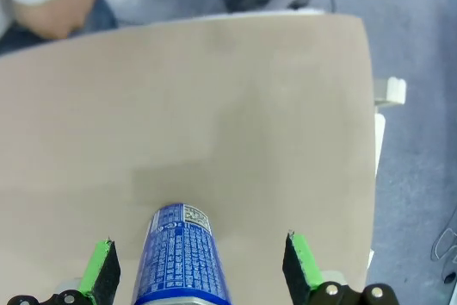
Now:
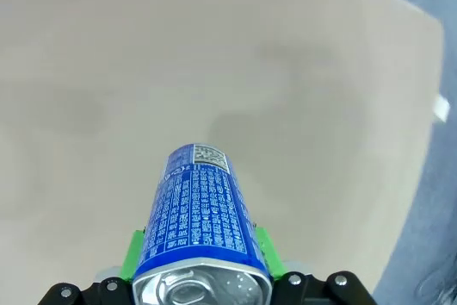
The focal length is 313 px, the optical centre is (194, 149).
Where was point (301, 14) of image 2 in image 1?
[112, 107]
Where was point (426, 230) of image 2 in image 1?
[422, 197]
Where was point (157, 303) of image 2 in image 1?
moved
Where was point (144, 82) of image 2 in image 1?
out of view
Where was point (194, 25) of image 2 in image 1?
out of view
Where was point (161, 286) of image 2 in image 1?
moved
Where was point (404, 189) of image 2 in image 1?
[350, 268]
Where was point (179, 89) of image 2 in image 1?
[12, 251]
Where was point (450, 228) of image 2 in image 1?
[447, 185]
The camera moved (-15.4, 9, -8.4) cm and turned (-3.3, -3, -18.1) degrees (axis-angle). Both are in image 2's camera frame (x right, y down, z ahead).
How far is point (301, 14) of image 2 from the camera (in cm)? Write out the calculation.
In image 1: (112, 107)
Lens distortion: too large to triangulate
Depth by eye ≈ 31.2 cm
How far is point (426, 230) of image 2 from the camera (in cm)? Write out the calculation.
In image 1: (422, 197)
Lens distortion: too large to triangulate
Depth by eye ≈ 129.8 cm
